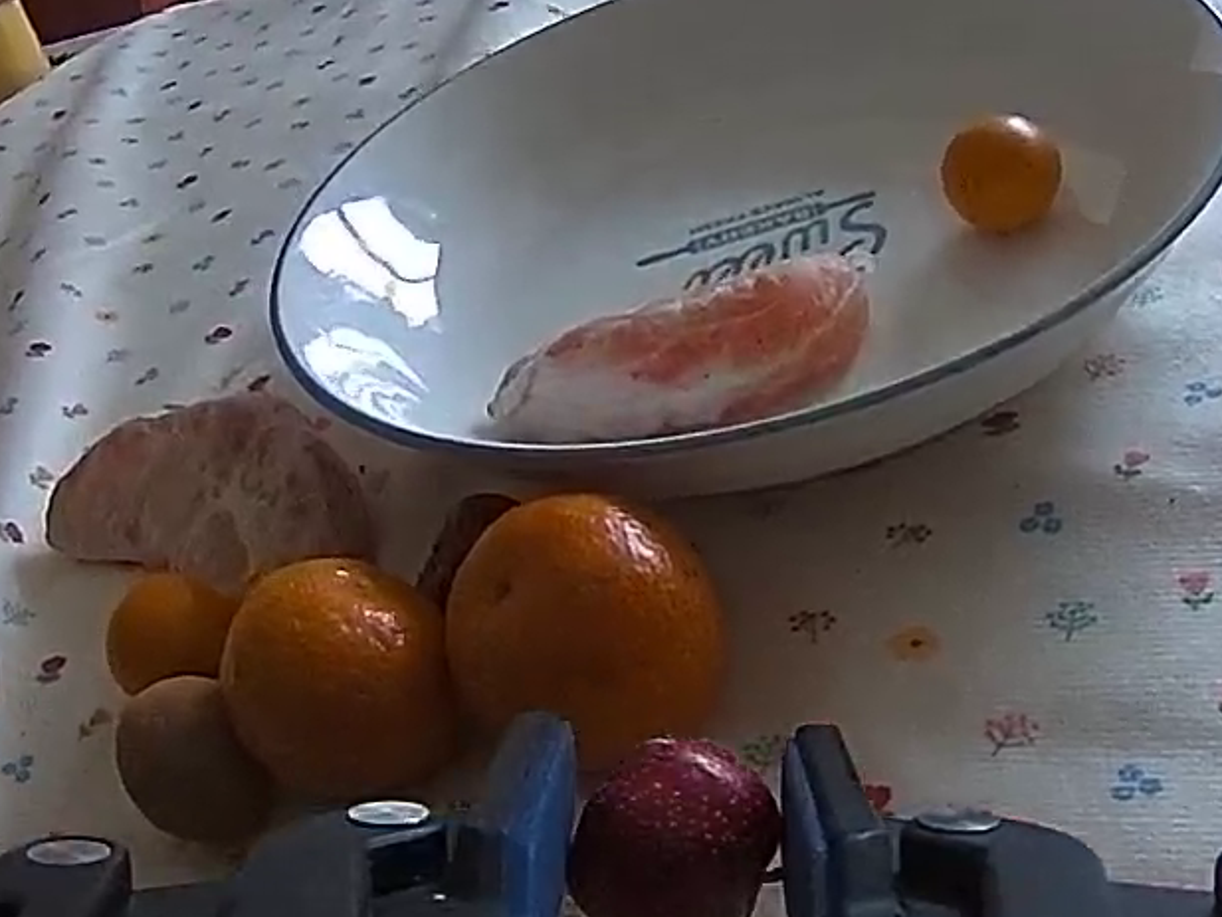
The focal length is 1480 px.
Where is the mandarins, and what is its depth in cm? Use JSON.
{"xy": [587, 626], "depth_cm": 20.7}
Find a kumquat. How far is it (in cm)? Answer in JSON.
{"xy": [1003, 171], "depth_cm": 29.6}
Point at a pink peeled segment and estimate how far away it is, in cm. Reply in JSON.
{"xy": [706, 359], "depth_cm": 26.8}
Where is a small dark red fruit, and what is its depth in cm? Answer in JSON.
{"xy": [676, 844], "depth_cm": 12.0}
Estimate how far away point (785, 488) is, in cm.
26.7
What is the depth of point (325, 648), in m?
0.220
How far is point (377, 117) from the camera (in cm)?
47.4
